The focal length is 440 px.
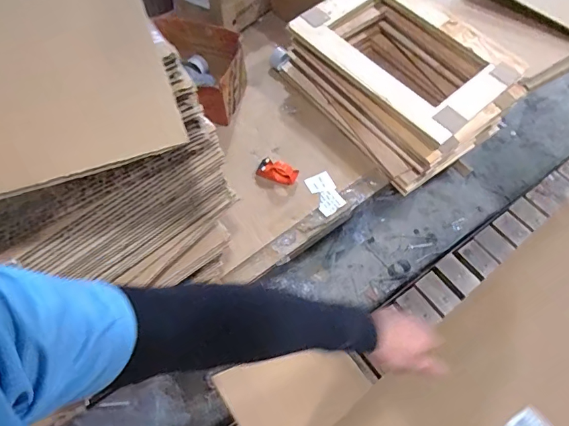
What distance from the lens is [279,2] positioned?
1.797m

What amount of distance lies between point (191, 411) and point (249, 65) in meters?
1.409

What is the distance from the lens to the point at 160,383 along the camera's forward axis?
4.734 ft

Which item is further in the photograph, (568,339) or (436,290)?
(436,290)

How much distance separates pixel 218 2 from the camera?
5.519 ft

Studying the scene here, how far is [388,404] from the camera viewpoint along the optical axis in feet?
2.484

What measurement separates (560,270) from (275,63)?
1331mm

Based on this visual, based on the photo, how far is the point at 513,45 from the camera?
155.2 cm

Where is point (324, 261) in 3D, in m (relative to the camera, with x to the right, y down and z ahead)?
(0.192, 0.231, 2.103)

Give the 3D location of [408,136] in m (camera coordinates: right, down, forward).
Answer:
(0.407, -0.252, 1.452)

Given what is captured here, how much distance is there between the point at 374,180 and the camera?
5.016ft

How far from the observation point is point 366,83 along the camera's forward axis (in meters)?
1.507

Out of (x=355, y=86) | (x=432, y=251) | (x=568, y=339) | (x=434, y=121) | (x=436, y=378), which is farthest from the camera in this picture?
(x=432, y=251)

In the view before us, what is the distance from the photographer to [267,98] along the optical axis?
1.690 meters

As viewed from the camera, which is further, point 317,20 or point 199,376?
point 199,376

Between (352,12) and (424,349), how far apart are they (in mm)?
1327

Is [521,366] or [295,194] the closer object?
[521,366]

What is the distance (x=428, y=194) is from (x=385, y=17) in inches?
36.50

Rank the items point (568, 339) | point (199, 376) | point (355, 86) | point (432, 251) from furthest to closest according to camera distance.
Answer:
point (432, 251)
point (199, 376)
point (355, 86)
point (568, 339)

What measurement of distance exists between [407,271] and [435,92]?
2.773 feet

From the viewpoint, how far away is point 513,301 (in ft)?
2.059

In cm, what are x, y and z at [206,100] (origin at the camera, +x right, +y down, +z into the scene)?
(-25.5, -37.2, 146.0)

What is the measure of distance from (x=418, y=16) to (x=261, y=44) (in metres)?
0.651
